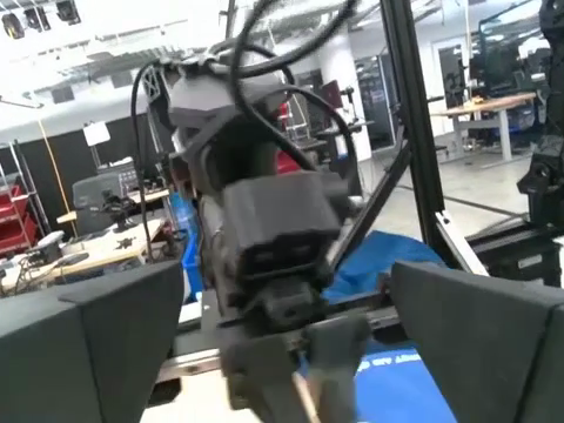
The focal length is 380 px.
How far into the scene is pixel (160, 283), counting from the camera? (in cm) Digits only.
9
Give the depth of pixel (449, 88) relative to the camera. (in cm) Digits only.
502
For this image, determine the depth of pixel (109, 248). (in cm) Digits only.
183
